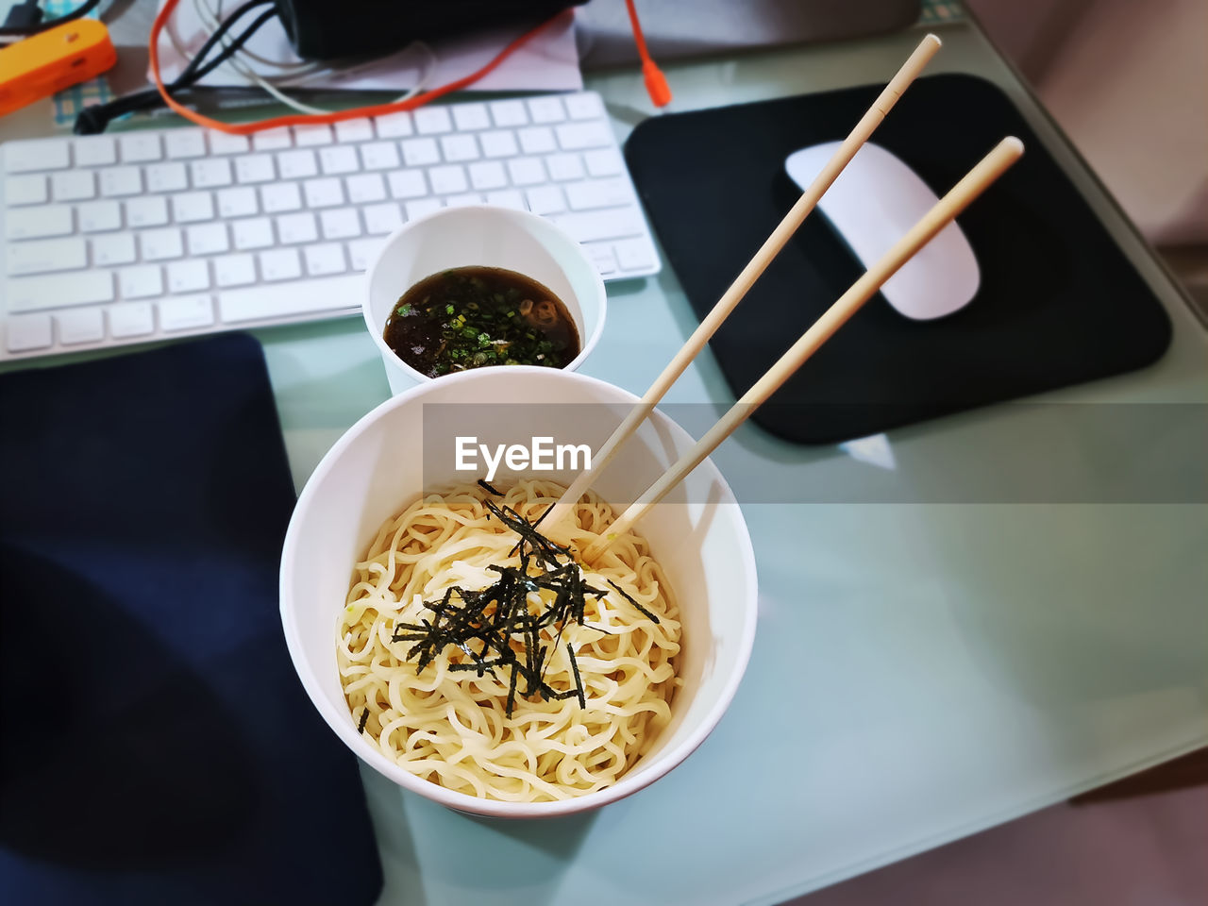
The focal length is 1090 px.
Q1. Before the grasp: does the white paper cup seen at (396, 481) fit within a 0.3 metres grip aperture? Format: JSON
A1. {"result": true}

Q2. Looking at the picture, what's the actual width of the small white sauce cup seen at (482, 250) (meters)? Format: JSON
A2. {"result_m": 0.082}

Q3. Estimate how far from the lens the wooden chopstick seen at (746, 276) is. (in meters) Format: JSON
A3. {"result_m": 0.309}

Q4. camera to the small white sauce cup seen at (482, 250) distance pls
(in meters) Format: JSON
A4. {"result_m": 0.410}

